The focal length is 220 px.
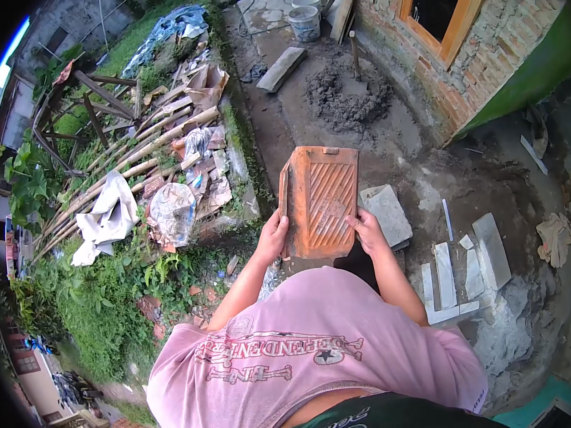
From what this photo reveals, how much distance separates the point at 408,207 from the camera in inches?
54.79

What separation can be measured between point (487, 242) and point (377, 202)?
0.977m

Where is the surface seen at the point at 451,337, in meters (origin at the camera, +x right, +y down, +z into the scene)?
(0.252, 0.194, 0.228)

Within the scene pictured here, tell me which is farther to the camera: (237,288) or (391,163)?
(391,163)

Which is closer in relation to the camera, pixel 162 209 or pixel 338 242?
pixel 338 242

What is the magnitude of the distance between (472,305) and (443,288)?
0.454 metres

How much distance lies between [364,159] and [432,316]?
50.58 inches

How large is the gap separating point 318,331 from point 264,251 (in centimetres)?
29.2

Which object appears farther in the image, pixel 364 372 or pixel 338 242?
pixel 338 242

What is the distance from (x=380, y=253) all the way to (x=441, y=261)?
45.49 inches

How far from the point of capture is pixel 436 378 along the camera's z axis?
160 millimetres

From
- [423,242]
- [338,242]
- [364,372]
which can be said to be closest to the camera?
[364,372]

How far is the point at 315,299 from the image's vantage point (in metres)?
0.348

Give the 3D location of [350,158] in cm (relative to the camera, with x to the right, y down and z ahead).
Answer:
(16.6, -14.4, 53.5)

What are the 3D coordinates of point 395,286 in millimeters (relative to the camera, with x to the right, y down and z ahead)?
(271, 183, 477)

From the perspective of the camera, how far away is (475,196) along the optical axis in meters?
1.262

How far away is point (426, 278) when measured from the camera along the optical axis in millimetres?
1303

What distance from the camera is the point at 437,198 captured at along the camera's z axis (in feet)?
4.406

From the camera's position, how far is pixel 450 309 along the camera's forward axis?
119.6 cm

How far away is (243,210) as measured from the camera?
137.3 cm

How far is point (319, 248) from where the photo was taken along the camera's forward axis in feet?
1.862

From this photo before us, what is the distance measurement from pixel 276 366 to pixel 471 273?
1.723 metres

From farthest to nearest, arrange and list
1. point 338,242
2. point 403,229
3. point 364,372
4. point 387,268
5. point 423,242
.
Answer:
1. point 423,242
2. point 403,229
3. point 338,242
4. point 387,268
5. point 364,372
